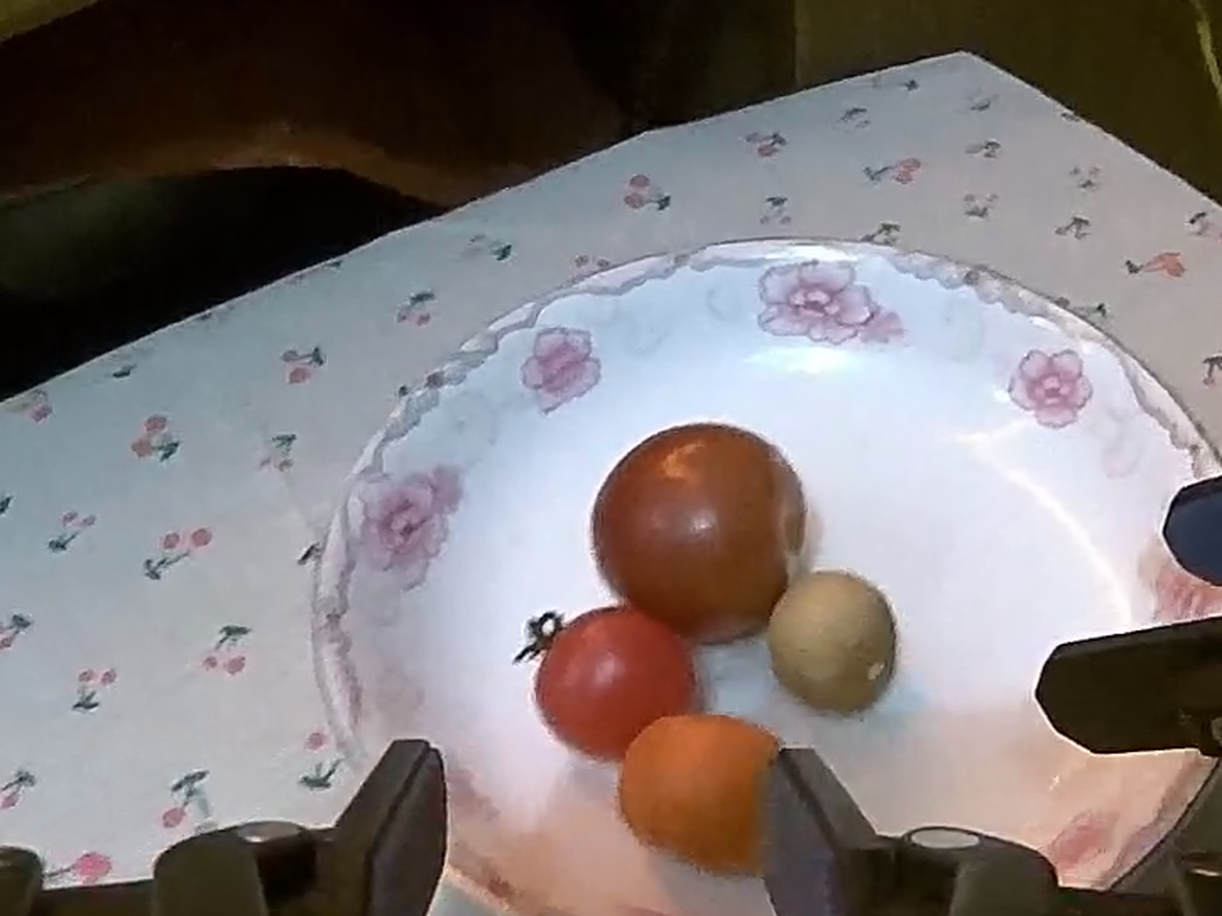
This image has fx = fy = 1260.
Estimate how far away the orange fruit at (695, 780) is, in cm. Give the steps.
Physical span ≈ 2.5 cm
Opposite edges: (681, 863), (707, 714)
Span in the image = √((707 - 681)² + (863 - 714)²) = 151 px
Depth = focal length × physical span / span in the image = 1260 × 2.5 / 151 = 20.9 cm
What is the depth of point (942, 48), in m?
0.423
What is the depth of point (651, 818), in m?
0.199
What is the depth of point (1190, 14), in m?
0.447
